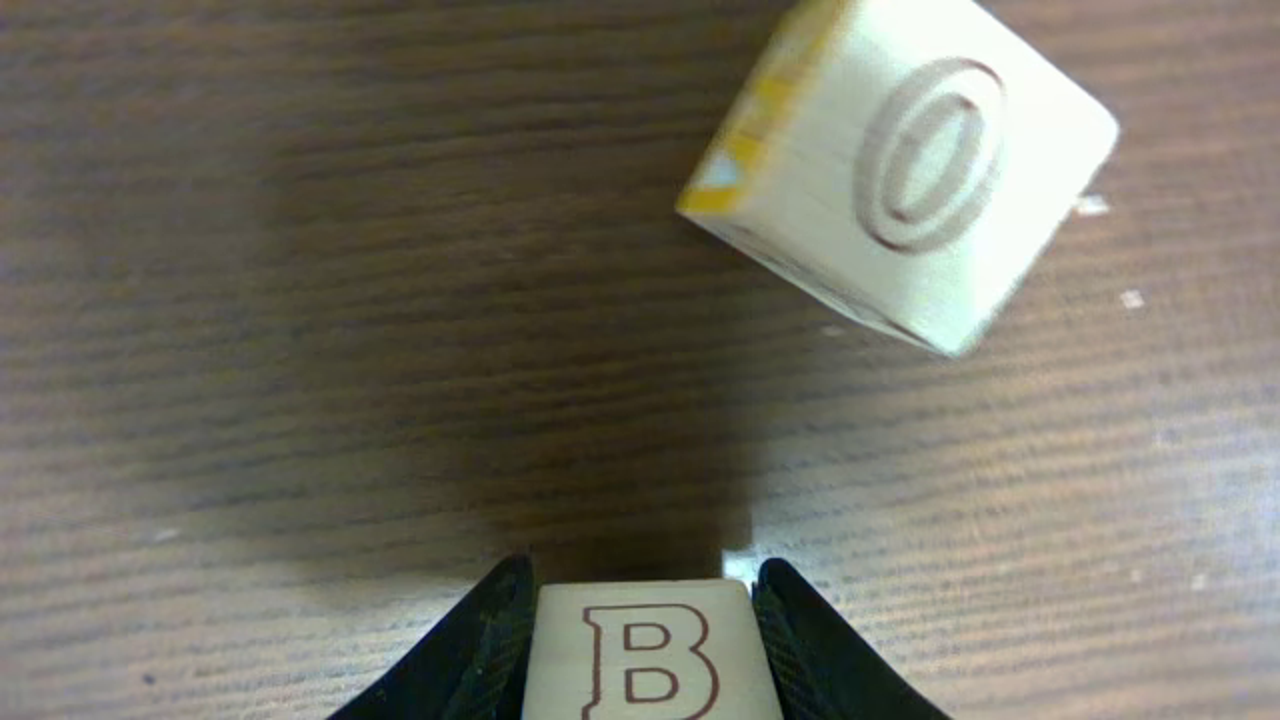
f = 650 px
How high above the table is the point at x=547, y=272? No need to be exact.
0 cm.

